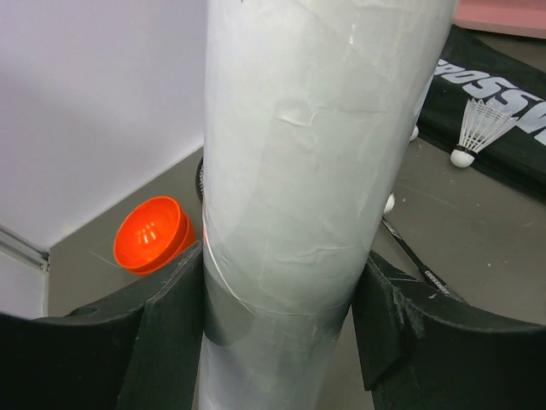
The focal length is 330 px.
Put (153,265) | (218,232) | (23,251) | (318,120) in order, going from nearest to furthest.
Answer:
(318,120) → (218,232) → (153,265) → (23,251)

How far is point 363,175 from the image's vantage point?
0.260 ft

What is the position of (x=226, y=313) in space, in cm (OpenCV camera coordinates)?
(-1.7, 3.5, 10.9)

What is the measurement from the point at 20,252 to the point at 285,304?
0.756m

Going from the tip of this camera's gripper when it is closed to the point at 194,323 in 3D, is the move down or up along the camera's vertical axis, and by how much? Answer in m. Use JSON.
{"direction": "down", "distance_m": 0.023}

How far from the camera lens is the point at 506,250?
34.8cm

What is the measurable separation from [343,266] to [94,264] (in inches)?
23.71

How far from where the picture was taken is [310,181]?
7.8 centimetres

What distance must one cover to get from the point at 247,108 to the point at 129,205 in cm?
65.1

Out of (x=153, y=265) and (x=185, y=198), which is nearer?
(x=153, y=265)

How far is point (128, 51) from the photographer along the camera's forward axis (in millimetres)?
567

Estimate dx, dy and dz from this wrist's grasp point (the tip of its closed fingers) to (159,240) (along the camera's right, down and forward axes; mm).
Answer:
(-171, 31, 330)

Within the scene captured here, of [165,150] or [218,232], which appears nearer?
[218,232]

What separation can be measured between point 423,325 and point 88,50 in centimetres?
64.6

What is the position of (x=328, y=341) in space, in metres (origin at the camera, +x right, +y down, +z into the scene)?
(0.018, 0.048, 0.117)

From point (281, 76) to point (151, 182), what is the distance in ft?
2.176

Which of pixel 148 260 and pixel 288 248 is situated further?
pixel 148 260

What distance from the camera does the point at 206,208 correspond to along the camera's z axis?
100 millimetres

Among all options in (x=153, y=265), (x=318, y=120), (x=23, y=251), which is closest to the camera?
(x=318, y=120)

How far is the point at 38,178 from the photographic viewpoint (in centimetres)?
61.4

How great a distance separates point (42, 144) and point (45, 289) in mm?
260

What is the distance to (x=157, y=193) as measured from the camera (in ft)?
2.117

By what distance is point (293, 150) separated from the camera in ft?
0.244

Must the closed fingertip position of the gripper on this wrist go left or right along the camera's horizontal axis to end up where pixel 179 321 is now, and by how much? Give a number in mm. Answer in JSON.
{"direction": "left", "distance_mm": 30}

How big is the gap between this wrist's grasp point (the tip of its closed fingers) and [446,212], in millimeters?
323

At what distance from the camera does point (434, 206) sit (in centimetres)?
41.1

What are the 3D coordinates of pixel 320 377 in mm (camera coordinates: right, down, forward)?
(17, 68, 132)
